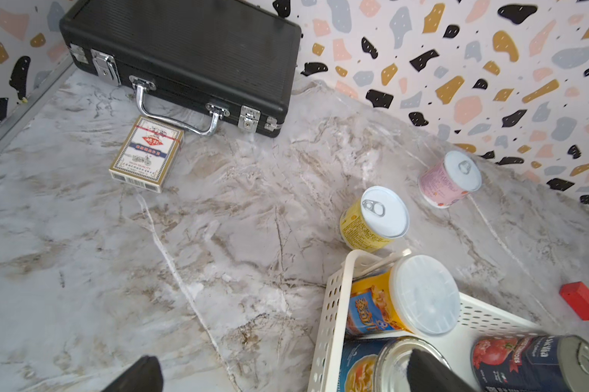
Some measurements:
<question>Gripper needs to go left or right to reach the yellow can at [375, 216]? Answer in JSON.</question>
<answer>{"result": "right"}</answer>
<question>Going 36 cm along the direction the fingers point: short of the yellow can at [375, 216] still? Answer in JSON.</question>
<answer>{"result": false}</answer>
